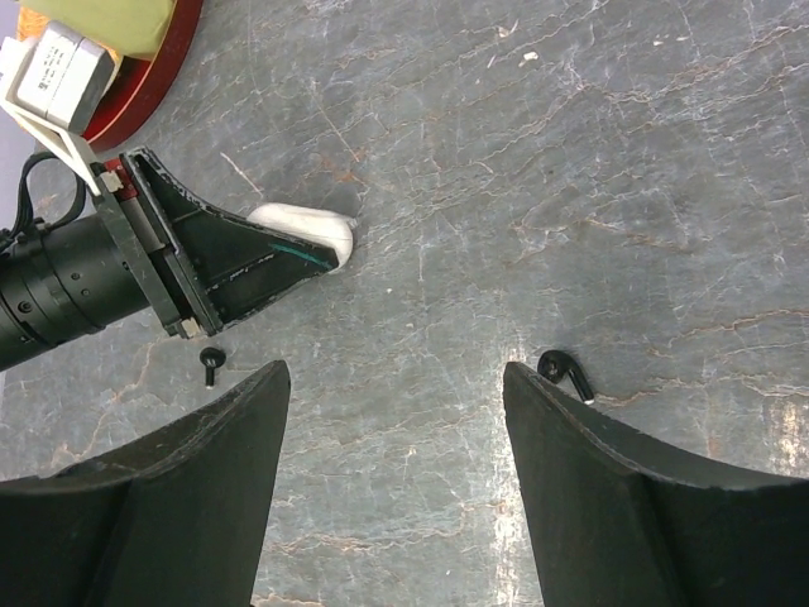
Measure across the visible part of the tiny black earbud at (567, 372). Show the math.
Physical size ~ 2.7 cm
Endpoints: (541, 356), (590, 387)
Size in the image = sqrt((590 - 541)**2 + (387 - 356)**2) = 58 px
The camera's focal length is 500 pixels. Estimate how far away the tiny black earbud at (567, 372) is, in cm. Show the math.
Distance from the camera = focal length * physical size / size in the image = 500 * 2.7 / 58 = 23.3 cm
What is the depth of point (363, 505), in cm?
30.0
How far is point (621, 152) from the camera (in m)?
0.245
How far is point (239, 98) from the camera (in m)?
0.400
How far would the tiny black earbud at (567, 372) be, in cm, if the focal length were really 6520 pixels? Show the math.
Distance from the camera = focal length * physical size / size in the image = 6520 * 2.7 / 58 = 303.5 cm
